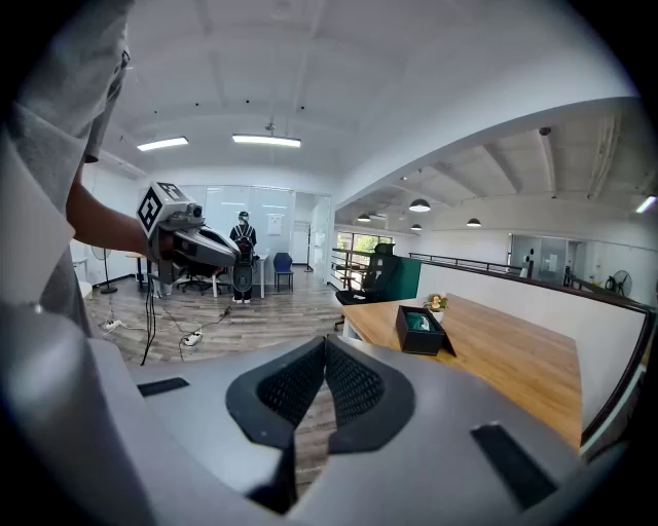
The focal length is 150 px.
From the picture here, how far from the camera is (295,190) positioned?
11.969ft

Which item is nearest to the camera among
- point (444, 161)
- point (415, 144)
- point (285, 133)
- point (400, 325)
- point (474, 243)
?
point (400, 325)

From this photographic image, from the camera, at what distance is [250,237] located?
2.455 m

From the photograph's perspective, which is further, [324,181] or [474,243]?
[474,243]

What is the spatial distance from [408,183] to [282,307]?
5378 millimetres

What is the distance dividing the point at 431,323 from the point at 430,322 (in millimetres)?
18

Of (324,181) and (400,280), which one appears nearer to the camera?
(400,280)

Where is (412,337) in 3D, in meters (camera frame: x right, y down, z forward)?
(0.262, 0.247, 0.428)

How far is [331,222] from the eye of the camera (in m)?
4.112

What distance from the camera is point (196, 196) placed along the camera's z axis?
9.579ft

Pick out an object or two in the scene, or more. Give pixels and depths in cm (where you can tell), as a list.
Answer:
- person (243, 255)
- box (421, 331): 42.3 cm

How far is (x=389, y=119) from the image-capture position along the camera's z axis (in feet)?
6.020

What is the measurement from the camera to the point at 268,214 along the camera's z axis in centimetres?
354.8

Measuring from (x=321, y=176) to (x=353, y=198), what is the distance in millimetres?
1168

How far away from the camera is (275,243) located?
368.2 cm

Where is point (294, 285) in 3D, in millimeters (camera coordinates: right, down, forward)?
(-897, 640, 3821)

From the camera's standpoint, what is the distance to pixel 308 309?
248.2 centimetres

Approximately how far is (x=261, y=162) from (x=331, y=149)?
1.769 meters
